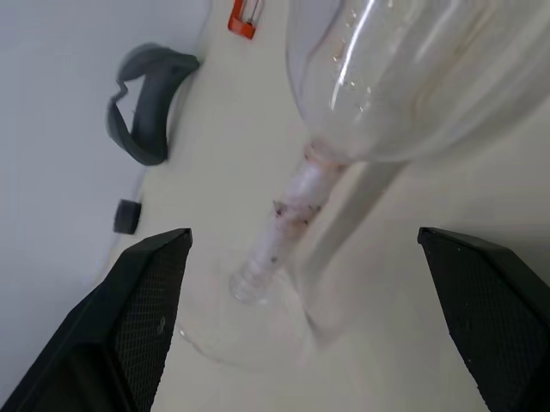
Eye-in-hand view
The point at x=369, y=215 appears at a camera distance of 136 mm.
The point at x=157, y=383 has a depth from the camera of 73 mm.
Straight-line distance, the point at x=129, y=377 to the point at x=160, y=49: 461 mm.
The distance from the camera to the point at x=503, y=44 is 104 mm.
Measured from the camera, the point at x=160, y=49 is 438 mm away.
Checking the point at x=129, y=377 against the point at x=503, y=16, the farther from the camera turns out to be the point at x=503, y=16.
The depth of the point at x=483, y=83 is 106 mm.
